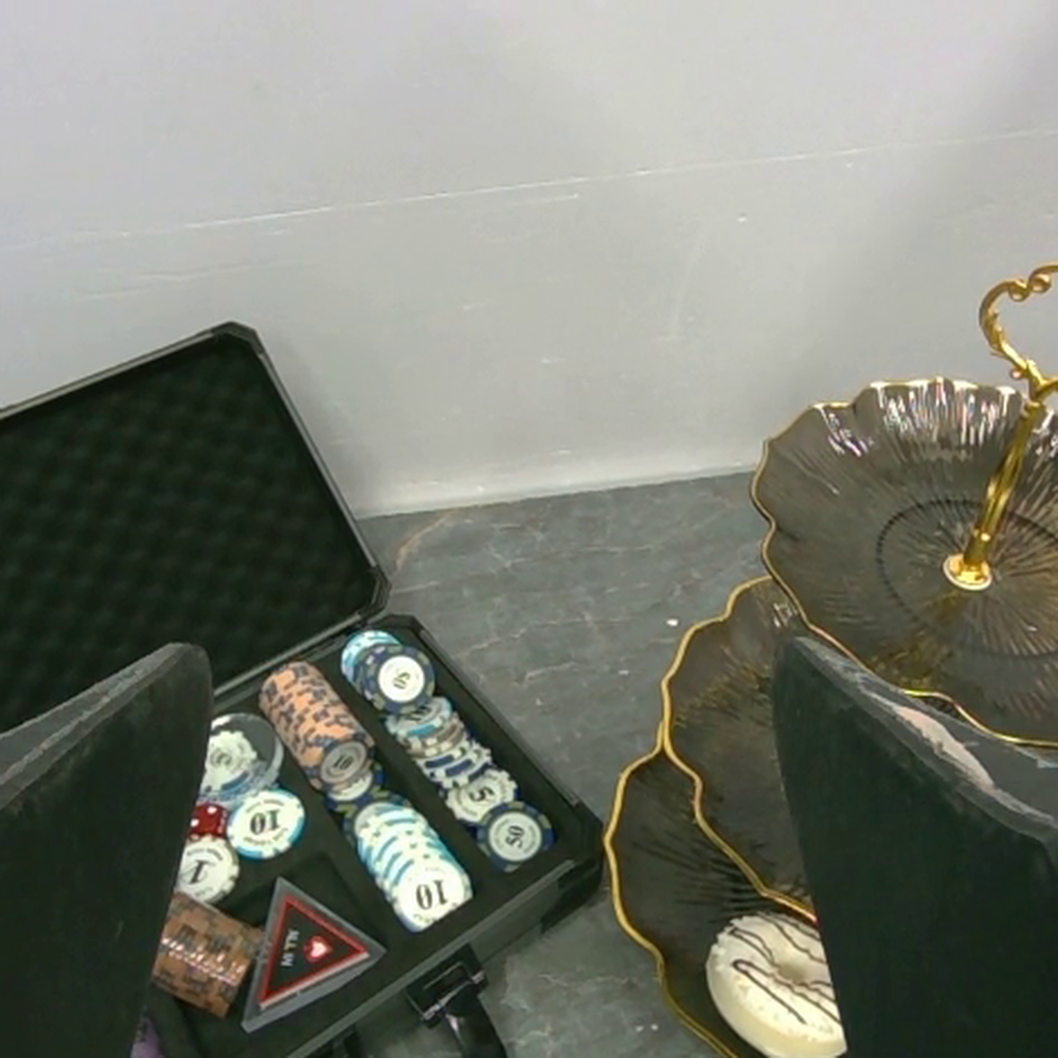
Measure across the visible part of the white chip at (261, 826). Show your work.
Physical span ≈ 3.9 cm
Opposite edges: (232, 842), (303, 806)
Apparent span = sqrt((303 - 232)^2 + (842 - 806)^2) = 80 px
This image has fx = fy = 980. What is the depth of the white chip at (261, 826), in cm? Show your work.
Distance = focal length * physical span / apparent span = 980 * 3.9 / 80 = 47.8 cm
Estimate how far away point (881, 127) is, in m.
0.64
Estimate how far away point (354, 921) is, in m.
0.47
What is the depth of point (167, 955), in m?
0.43
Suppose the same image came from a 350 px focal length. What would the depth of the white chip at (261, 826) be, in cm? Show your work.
Distance = focal length * physical span / apparent span = 350 * 3.9 / 80 = 17.1 cm
